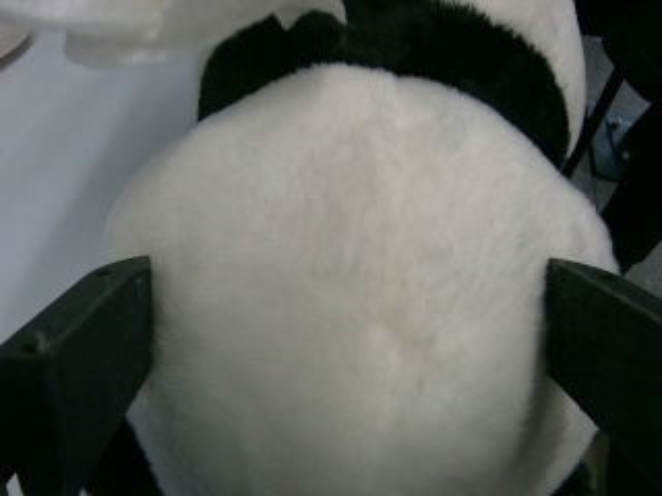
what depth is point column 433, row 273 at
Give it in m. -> 0.089 metres
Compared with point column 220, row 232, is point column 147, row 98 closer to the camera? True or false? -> false
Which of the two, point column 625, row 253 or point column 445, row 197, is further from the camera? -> point column 625, row 253
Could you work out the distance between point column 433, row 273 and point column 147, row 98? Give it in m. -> 0.225 metres
